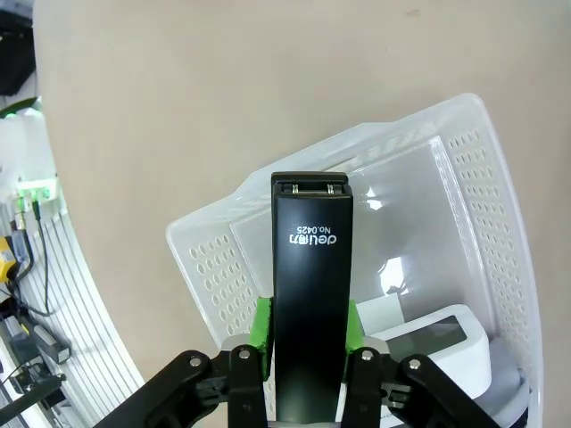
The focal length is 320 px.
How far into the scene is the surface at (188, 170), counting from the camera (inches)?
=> 11.1 inches
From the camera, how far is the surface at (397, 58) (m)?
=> 0.229 metres
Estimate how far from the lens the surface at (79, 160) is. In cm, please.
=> 30.9 centimetres
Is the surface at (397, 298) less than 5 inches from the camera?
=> Nope
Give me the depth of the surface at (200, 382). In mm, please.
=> 102 millimetres
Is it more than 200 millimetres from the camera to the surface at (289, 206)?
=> Nope
